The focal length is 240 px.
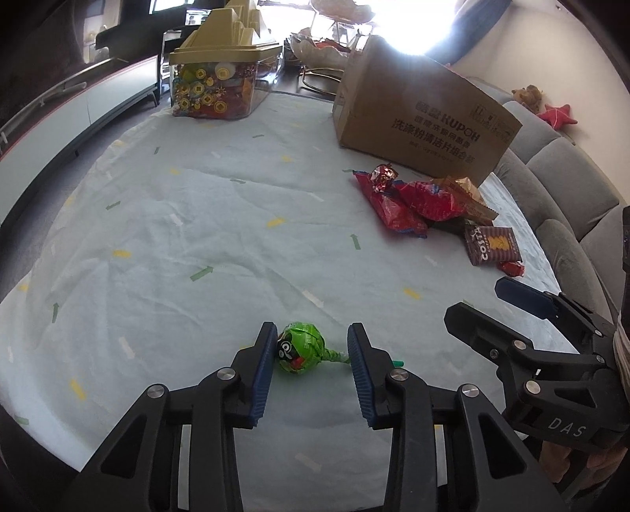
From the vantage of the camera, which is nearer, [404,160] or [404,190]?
[404,190]

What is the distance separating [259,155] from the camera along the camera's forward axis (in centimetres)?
22.2

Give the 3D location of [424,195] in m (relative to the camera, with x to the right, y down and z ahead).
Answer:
(0.100, -0.064, 0.192)

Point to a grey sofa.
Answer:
(567, 197)

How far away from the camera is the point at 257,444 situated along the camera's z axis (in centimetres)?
9.2

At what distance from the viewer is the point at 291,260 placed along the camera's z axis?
0.16m

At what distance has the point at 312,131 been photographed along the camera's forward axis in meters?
0.28

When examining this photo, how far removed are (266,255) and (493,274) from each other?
0.782 ft

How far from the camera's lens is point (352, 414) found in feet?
0.36

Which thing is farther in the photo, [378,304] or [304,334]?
[378,304]

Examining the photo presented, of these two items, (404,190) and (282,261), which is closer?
(282,261)

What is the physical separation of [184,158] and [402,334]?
24.5 centimetres

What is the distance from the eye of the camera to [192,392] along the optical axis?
6.5 cm

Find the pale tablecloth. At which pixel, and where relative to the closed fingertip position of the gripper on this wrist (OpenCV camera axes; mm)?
(197,221), offset (-83, -68, 28)

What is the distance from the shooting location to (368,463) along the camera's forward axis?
96mm

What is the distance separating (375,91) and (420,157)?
110 mm

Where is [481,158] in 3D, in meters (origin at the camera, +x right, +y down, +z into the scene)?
(0.237, -0.154, 0.253)

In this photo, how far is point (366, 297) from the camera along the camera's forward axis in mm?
157

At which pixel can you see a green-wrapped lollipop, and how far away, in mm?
(300, 349), 97 mm

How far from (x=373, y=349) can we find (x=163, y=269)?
12.9cm
